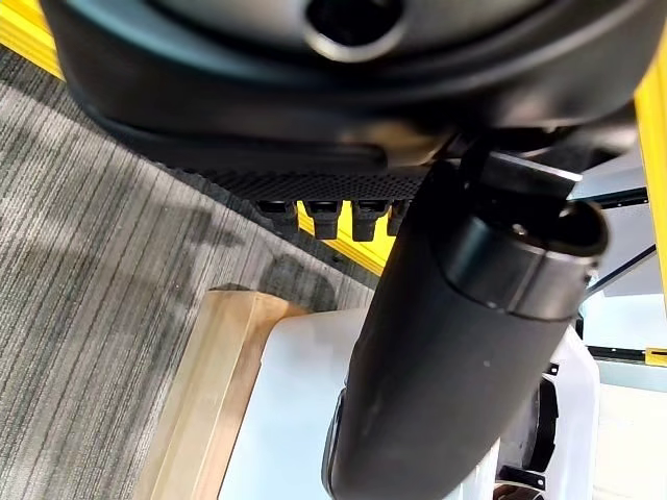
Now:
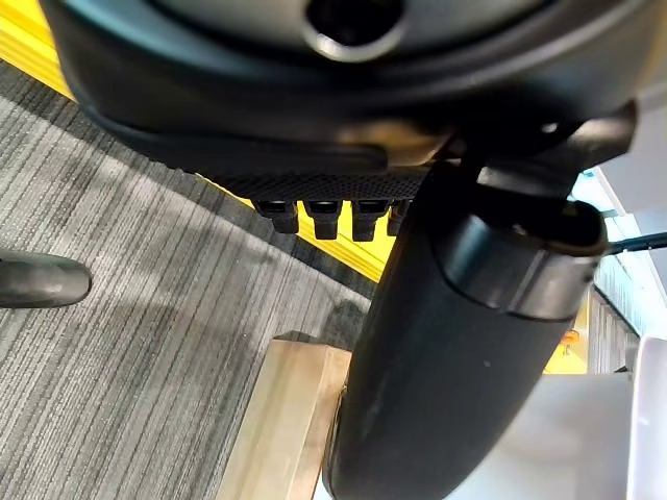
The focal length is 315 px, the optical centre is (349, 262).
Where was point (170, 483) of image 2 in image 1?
[102, 428]
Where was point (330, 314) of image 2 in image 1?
[271, 268]
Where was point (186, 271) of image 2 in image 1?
[106, 217]
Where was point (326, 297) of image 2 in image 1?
[266, 251]
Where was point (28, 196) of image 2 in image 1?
out of view
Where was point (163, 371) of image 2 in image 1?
[87, 320]
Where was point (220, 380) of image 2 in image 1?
[152, 330]
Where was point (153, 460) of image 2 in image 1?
[83, 406]
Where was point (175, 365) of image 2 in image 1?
[100, 313]
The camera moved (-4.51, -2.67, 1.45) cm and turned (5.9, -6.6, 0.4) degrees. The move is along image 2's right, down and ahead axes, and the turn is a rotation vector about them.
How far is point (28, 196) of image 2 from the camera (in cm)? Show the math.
In image 1: out of view, so can't triangulate
Depth ≈ 39.3 cm
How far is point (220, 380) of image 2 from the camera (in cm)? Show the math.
In image 1: (152, 330)
Lens distortion: small
Without the rotation = (152, 330) rotated by (-5.9, 6.6, -0.4) degrees = (195, 361)
Parallax in x = 195 − 220 = -25 px
Pixels from centre = 195 − 349 = -154 px
Depth = (focal length × move right − pixels from centre × move ahead) ÷ parallax = (315 × (-4.51) − (-154) × 1.45) ÷ (-25) = (-1420.65 − (-223.3)) ÷ (-25) = -1197.35 ÷ (-25) = 47.9 cm
